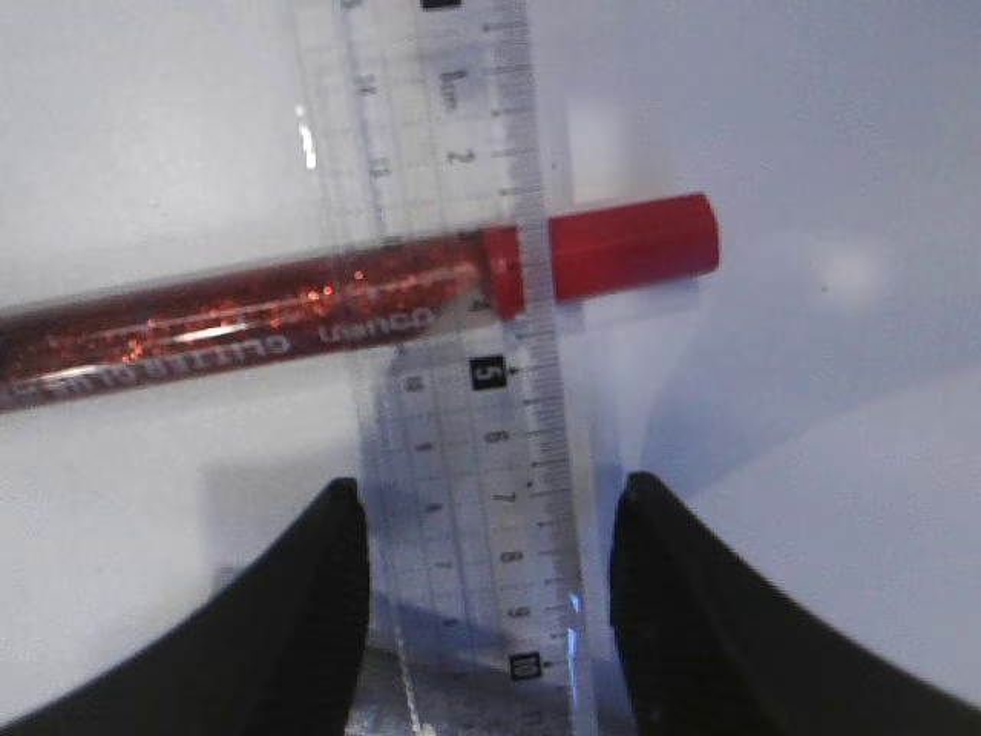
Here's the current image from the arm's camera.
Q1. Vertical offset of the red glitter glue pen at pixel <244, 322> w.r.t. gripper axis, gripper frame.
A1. up: 31 millimetres

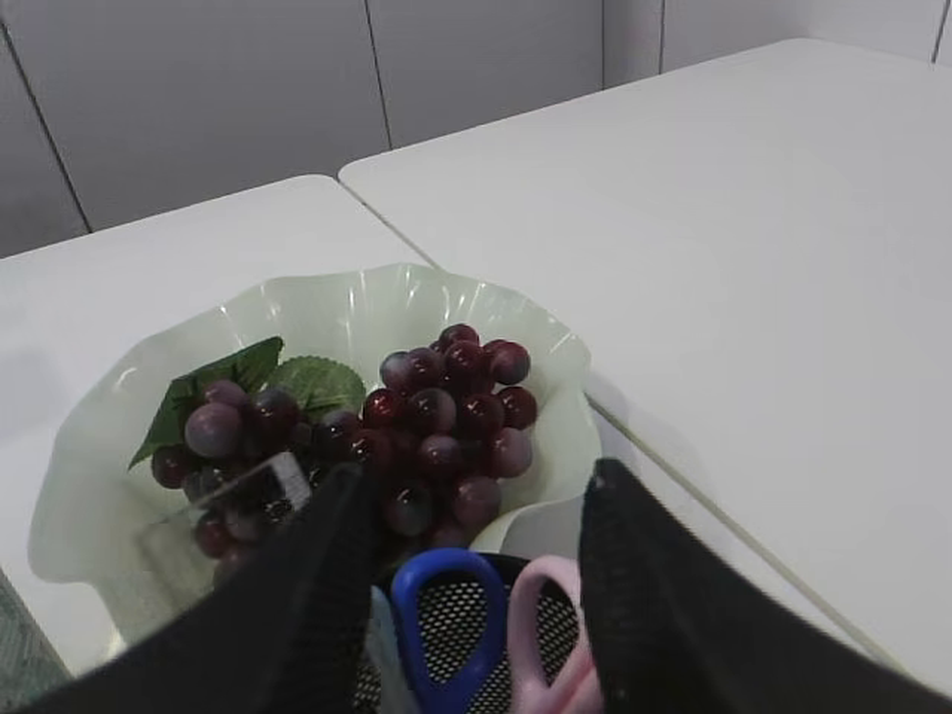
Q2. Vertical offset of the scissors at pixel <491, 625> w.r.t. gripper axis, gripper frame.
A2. down: 55 millimetres

